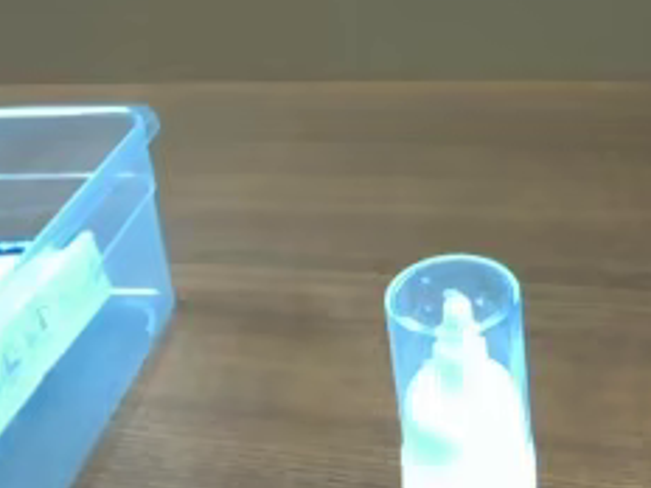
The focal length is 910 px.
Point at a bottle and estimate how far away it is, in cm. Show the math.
Location: (453, 295)
Endpoints: (401, 446), (532, 434)
Size in pixels = sqrt((532 - 401)^2 + (446 - 434)^2) = 132 px
True size: about 2.9 cm
Distance from the camera = focal length * true size / size in pixels = 910 * 2.9 / 132 = 20.0 cm
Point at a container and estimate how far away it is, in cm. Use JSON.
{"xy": [35, 175], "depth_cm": 41.9}
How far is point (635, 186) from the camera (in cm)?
48.1
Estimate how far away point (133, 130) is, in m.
0.369
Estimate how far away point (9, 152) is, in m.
0.418
